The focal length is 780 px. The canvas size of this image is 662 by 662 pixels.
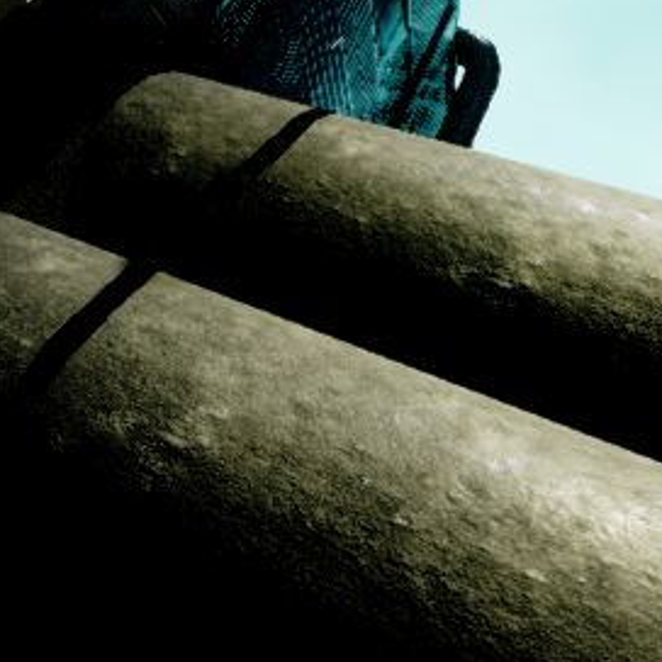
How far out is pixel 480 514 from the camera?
2.75 m

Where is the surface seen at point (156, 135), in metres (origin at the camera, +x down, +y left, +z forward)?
(-1.21, 1.08, 4.61)

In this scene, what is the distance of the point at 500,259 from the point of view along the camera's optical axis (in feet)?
13.3

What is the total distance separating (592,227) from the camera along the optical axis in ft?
13.6

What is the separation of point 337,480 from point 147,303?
1.22 meters

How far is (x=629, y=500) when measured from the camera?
2.91 metres

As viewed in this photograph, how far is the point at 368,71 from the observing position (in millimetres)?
16131

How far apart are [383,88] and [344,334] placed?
14418 mm

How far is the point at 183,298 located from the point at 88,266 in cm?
51

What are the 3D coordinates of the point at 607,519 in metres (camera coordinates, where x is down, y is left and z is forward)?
(0.62, -0.89, 2.79)

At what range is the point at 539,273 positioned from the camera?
13.2 feet

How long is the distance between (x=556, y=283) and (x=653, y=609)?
1.79 m

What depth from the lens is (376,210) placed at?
4253mm

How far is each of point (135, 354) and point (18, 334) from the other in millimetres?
516

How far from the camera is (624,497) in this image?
2911 mm

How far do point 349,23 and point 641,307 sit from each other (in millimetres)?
11660

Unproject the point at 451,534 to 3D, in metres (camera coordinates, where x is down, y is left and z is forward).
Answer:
(0.66, -0.38, 2.69)

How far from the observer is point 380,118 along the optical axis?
715 inches
